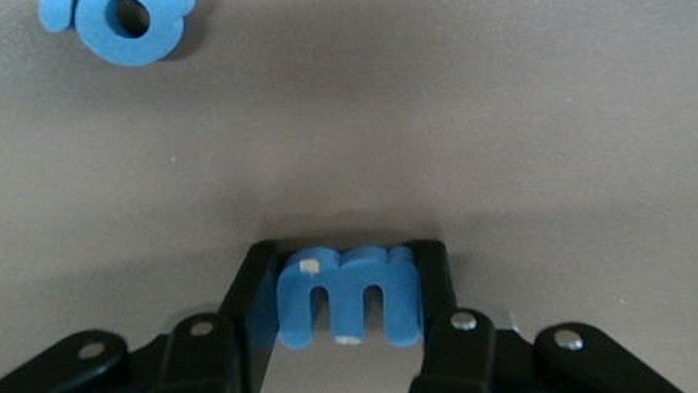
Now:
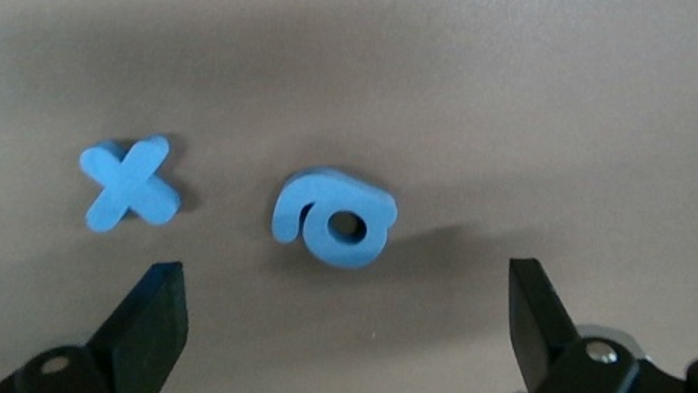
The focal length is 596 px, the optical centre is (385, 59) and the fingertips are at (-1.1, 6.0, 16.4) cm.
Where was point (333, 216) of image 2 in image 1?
[111, 1]
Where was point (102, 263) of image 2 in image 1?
out of view
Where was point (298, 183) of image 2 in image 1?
out of view
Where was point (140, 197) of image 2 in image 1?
out of view
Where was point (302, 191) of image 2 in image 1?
out of view
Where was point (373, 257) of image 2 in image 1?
[160, 54]
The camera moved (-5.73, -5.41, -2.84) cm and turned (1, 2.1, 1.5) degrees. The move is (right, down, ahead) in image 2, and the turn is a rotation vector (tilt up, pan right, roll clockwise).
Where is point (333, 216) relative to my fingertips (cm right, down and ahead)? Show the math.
Same point in image 1: (111, 1)
Lens distortion: small
Without the rotation = (111, 1) rotated by (-1, -2.1, -1.5) degrees = (83, 18)
Shift in x = 83 - 333 = -250 px
Pixels from centre = 83 - 385 = -302 px
Depth = (focal length · move right - pixels from centre · move ahead) / shift = (596 · (-5.73) - (-302) · (-2.84)) / (-250) = (-3415.08 - 857.68) / (-250) = -4272.76 / (-250) = 17.1 cm
Right of the camera = (x - centre x) · depth / focal length = (333 - 385) · 17.1 / 596 = -1.5 cm
Down from the camera = (y - centre y) · depth / focal length = (216 - 59) · 17.1 / 596 = 4.5 cm
Offset = (right, down, depth) - fingertips = (-1.5, 4.5, 17.1) - (-1.1, 6.0, 16.4) = (-0.4, -1.5, 0.7) cm
If I closed now, would that point be between the fingertips? maybe
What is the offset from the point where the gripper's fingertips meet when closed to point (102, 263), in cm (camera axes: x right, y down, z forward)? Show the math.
Same point in image 1: out of view, so can't triangulate
Depth by eye ≈ 17.4 cm
Right of the camera = (x - centre x) · depth / focal length = (102 - 385) · 17.4 / 596 = -8.3 cm
Down from the camera = (y - centre y) · depth / focal length = (263 - 59) · 17.4 / 596 = 6.0 cm
Offset = (right, down, depth) - fingertips = (-8.3, 6.0, 17.4) - (-1.1, 6.0, 16.4) = (-7.2, 0.0, 1.0) cm
If I closed now, would that point be between the fingertips? no
